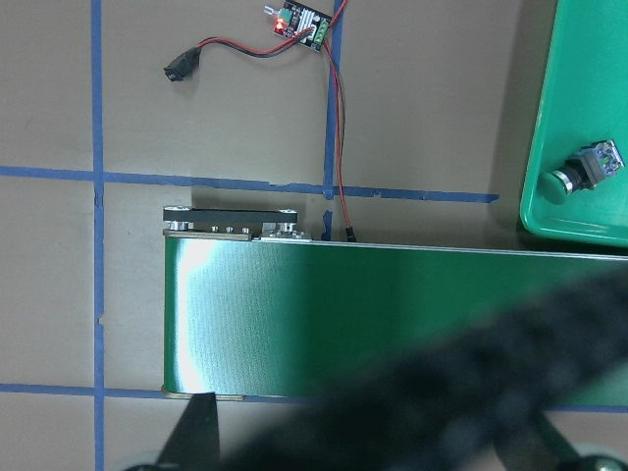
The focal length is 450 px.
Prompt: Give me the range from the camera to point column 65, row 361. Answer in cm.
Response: about 50.0 centimetres

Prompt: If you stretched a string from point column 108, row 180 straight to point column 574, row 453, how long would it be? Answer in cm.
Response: about 47.1 centimetres

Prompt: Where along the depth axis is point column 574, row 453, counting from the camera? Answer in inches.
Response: about 4.5 inches

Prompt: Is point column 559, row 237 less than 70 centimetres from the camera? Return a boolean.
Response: true

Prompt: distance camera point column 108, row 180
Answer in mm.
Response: about 474 millimetres

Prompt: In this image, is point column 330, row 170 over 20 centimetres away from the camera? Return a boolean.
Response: true

